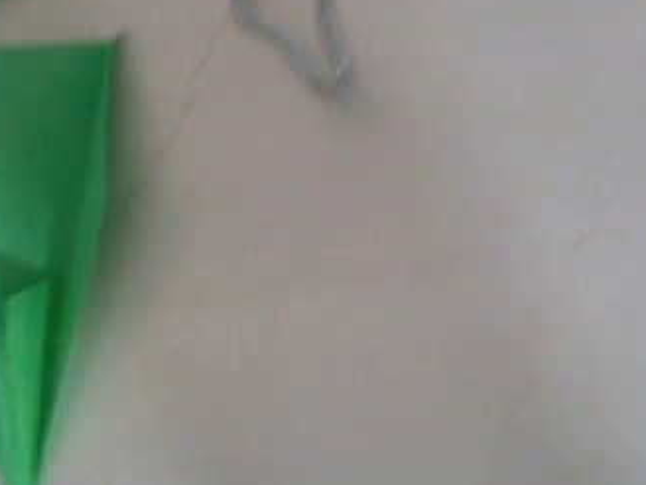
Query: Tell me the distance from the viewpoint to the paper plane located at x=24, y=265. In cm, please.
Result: 31.6 centimetres
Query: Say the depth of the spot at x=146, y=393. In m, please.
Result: 0.308 metres
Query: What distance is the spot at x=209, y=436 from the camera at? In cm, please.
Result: 29.4 centimetres
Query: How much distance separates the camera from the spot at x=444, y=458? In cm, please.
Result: 26.0 centimetres
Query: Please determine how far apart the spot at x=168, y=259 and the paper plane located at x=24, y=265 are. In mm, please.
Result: 60 millimetres
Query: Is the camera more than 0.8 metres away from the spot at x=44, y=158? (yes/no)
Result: no
